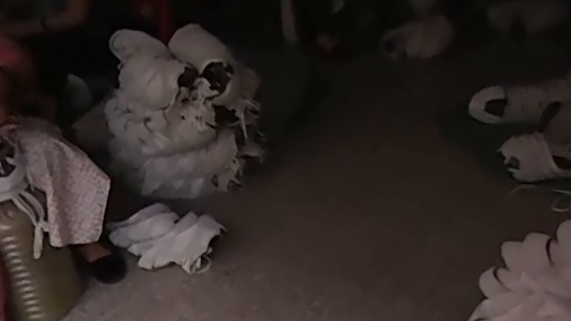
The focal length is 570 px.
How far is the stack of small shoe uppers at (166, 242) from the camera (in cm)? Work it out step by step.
Endpoints: (107, 224), (212, 251)
Actual span ≈ 30.0 cm
Span in the image = √((212 − 107)² + (251 − 224)²) = 108 px
Distance = focal length × actual span / span in the image = 570 × 30.0 / 108 = 158.3 cm
